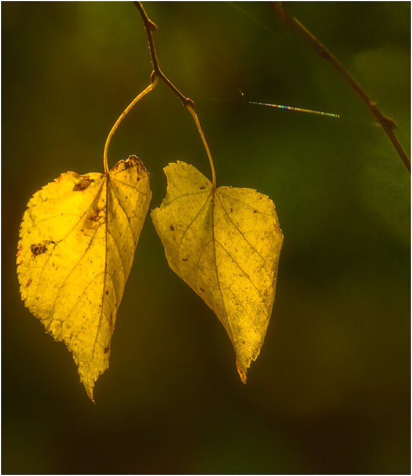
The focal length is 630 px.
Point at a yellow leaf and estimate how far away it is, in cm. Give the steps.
Pixel: (83, 257)
Opposite edges: (90, 398), (96, 173)
Apparent span = sqrt((96 - 90)^2 + (398 - 173)^2) = 225 px
True span: about 6.8 cm
Depth = focal length * true span / apparent span = 630 * 6.8 / 225 = 19.0 cm
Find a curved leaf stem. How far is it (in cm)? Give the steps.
Pixel: (122, 118)
Opposite edges: (105, 173), (153, 76)
Apparent span = sqrt((153 - 105)^2 + (173 - 76)^2) = 108 px
True span: about 3.3 cm
Depth = focal length * true span / apparent span = 630 * 3.3 / 108 = 19.2 cm
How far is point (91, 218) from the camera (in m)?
0.195
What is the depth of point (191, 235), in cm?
19.9
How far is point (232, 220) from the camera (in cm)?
20.1
